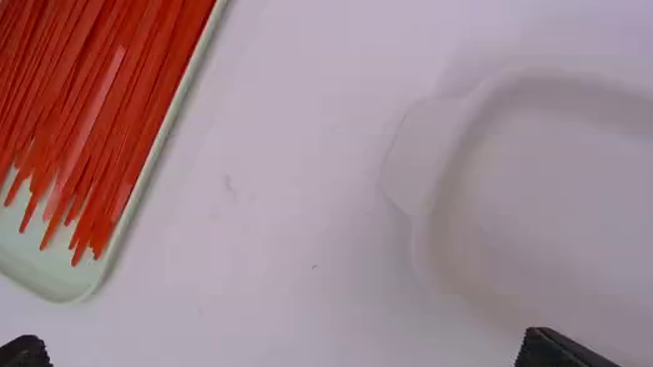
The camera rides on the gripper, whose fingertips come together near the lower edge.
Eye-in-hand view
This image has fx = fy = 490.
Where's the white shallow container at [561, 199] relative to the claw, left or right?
right
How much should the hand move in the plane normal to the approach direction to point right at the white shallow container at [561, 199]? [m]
0.154 to the right; 0.054 down
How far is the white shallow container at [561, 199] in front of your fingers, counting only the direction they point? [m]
0.168
